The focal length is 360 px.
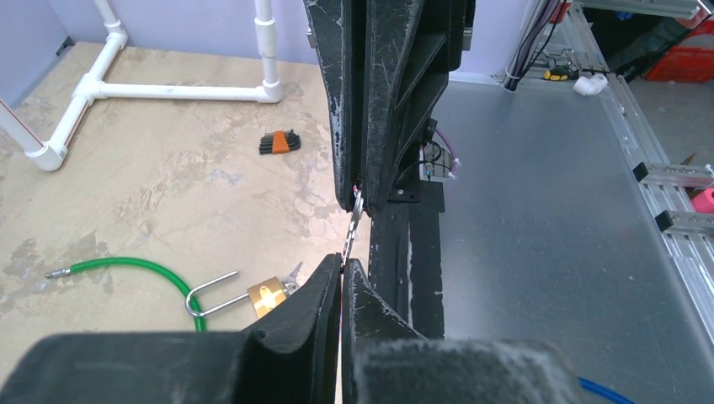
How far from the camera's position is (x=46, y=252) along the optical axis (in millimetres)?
535

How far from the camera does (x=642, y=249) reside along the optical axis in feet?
2.00

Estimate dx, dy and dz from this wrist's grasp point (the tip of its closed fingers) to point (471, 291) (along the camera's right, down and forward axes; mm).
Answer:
(172, 105, 393)

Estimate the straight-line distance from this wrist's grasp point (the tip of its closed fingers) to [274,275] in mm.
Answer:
420

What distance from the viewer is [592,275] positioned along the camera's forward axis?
573 mm

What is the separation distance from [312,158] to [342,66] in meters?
0.56

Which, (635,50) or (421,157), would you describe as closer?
(421,157)

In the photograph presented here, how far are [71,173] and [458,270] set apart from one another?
67.1 centimetres

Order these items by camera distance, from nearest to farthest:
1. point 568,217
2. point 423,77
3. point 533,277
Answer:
point 423,77, point 533,277, point 568,217

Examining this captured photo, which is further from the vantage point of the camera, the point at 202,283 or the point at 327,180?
the point at 327,180

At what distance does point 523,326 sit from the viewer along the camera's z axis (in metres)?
0.52

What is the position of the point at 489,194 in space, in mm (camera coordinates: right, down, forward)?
(228, -20, 650)

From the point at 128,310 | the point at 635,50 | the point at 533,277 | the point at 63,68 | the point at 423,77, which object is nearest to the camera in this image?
the point at 423,77

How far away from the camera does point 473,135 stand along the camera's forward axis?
732 millimetres

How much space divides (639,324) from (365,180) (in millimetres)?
603

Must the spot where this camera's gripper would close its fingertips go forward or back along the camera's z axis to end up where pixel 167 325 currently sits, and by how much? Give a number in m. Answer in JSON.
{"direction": "forward", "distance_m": 0.341}

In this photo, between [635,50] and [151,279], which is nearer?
[151,279]

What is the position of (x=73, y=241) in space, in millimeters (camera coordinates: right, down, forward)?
(-442, 56, 547)

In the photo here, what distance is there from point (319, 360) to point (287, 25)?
83.8cm

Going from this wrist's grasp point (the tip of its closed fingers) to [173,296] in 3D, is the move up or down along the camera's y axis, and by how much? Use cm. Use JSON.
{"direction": "down", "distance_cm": 10.6}

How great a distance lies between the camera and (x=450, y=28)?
14.6 cm

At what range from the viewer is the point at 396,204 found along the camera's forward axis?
62.0 cm

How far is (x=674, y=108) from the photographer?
212.6cm

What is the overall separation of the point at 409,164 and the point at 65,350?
0.64 metres

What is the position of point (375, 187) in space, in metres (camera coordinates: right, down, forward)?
(0.005, -0.007, 0.133)

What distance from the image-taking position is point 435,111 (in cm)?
76.3

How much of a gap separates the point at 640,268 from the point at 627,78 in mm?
1312
